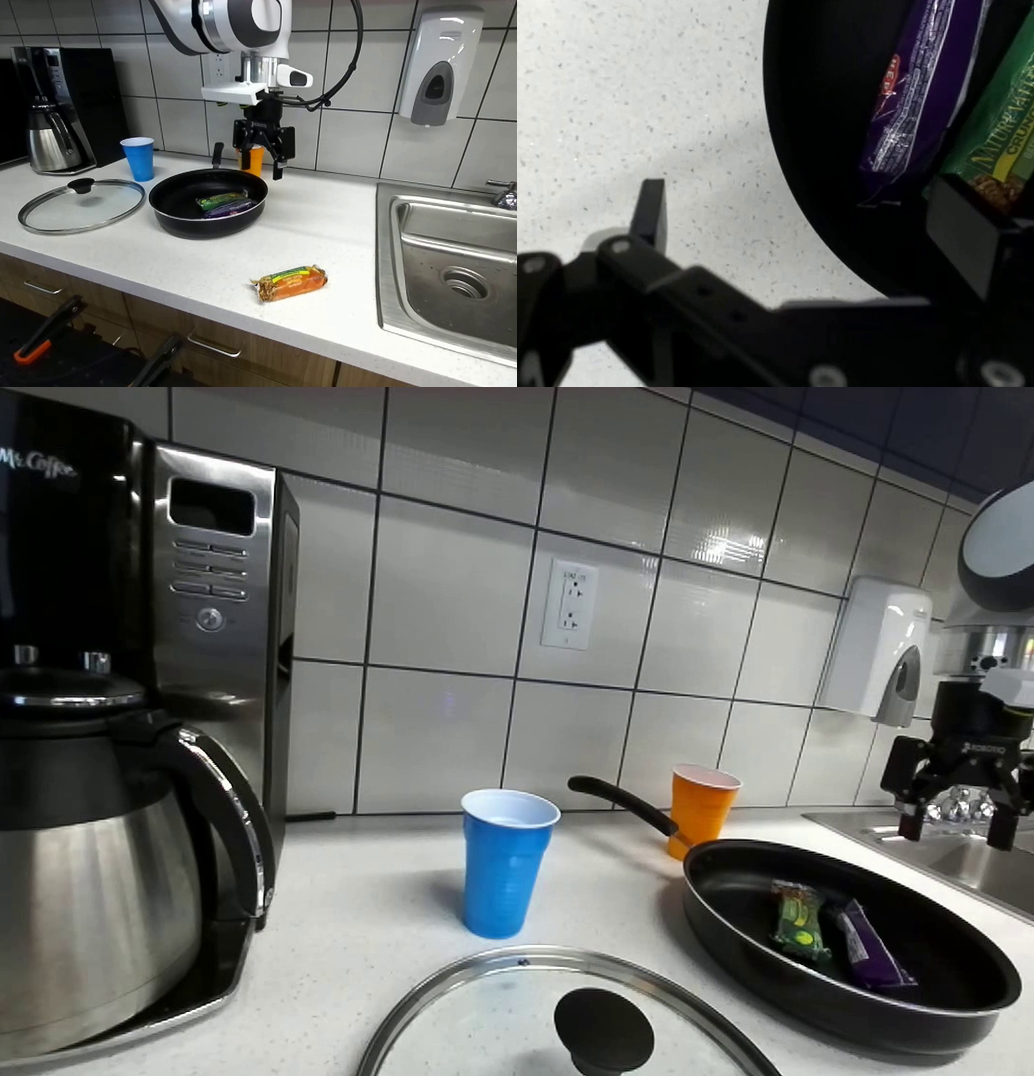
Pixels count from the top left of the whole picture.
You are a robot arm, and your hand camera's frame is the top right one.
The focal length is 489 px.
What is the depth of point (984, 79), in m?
0.266
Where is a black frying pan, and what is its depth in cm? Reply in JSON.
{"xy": [821, 106], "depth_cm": 27.1}
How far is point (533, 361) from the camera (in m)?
0.085
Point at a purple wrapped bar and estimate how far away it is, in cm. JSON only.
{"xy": [925, 71], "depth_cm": 24.2}
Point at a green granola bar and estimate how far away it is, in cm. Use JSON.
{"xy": [1027, 99], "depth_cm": 24.5}
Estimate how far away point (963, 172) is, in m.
0.260
